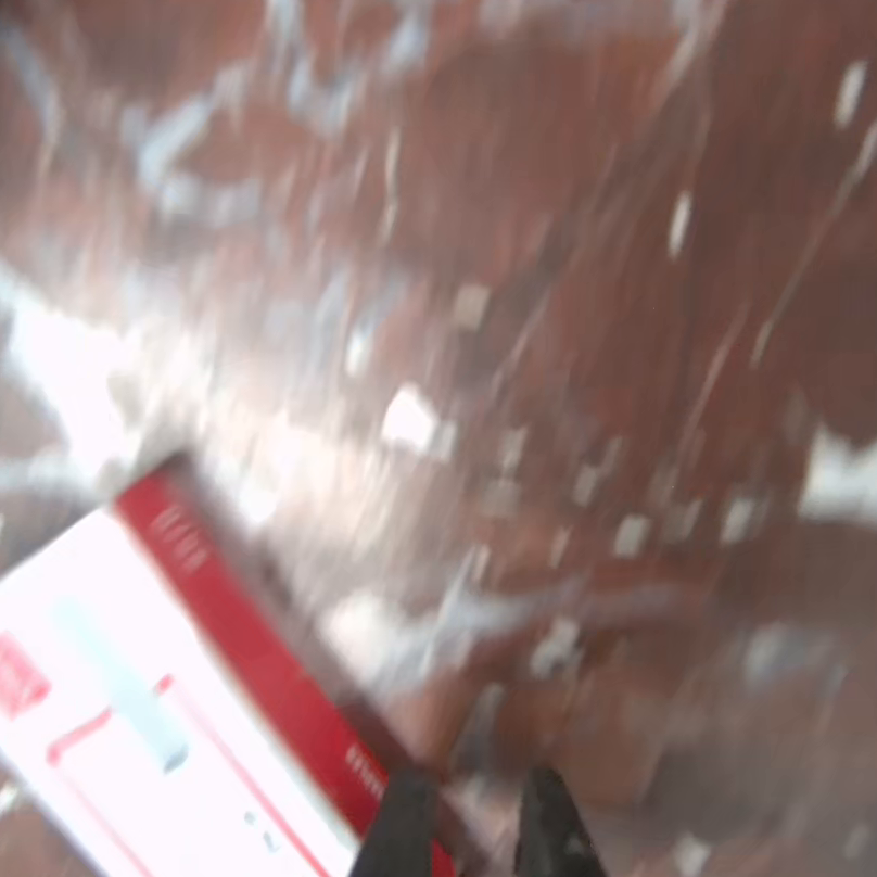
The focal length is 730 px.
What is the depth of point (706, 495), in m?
0.084
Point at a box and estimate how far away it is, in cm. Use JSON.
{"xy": [119, 669], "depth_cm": 9.3}
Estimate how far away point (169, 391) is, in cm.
9.2
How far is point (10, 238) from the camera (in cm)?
8.9
